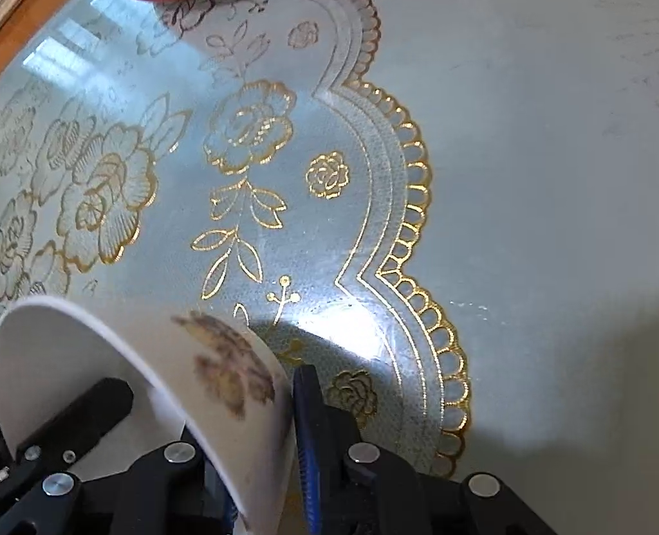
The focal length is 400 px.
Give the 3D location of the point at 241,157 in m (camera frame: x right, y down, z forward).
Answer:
(-0.044, -0.056, 0.191)

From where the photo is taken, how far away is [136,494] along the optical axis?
61mm

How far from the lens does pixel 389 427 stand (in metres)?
0.136

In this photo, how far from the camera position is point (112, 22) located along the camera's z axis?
1.026 feet

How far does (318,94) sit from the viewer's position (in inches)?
7.15

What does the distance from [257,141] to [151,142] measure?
3.38 inches

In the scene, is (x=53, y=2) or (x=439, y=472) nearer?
(x=439, y=472)

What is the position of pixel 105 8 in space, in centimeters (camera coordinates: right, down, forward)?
(-25.2, -31.4, 33.8)

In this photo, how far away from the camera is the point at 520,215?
135 millimetres

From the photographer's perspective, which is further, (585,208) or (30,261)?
(30,261)

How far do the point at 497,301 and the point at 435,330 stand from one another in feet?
0.082

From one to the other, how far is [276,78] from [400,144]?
0.085m

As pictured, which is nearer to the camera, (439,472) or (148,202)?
(439,472)

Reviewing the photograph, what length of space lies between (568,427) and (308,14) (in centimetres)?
24.0

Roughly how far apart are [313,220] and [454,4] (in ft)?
0.451

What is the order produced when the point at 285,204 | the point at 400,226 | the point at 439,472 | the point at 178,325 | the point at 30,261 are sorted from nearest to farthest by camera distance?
the point at 178,325
the point at 439,472
the point at 400,226
the point at 285,204
the point at 30,261

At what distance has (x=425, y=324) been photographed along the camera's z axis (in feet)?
0.460

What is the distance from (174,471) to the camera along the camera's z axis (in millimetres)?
71

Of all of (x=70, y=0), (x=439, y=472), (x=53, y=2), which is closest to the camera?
(x=439, y=472)

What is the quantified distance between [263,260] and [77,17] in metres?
0.501

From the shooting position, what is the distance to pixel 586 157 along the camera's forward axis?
0.128m

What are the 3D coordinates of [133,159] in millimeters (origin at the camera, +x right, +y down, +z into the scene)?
(-127, -72, 229)

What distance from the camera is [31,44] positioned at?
0.457 metres
